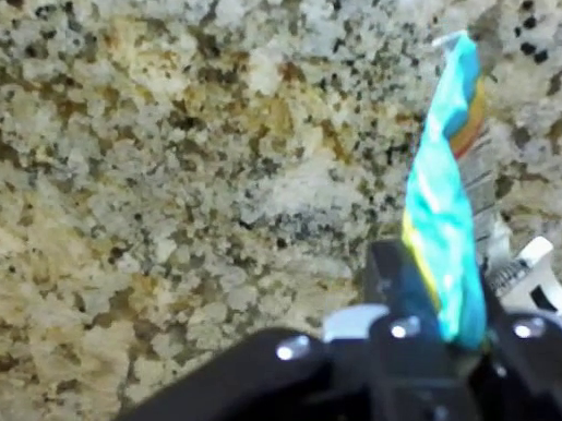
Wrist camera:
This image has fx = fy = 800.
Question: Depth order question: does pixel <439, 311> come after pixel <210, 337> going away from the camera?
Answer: Nope

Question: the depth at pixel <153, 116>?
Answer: 0.311 metres

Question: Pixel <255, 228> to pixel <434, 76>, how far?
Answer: 0.094 metres

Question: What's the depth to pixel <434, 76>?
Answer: 0.287 metres

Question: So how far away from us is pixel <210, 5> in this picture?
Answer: 0.288 metres

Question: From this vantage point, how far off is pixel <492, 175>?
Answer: 0.297 metres

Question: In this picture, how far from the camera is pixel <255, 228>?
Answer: 0.326 metres

